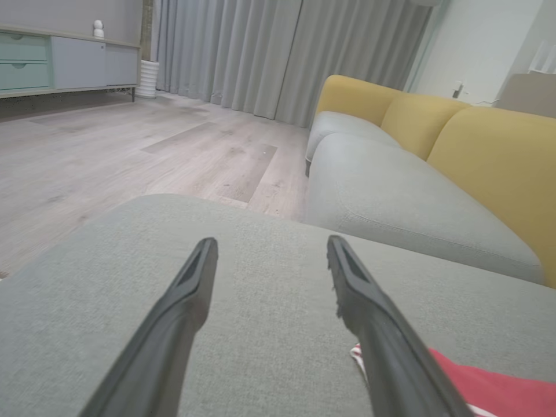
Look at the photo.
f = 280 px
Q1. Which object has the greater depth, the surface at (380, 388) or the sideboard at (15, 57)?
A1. the sideboard at (15, 57)

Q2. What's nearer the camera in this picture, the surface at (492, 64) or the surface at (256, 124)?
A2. the surface at (492, 64)

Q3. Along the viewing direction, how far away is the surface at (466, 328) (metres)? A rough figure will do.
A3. 0.3 m

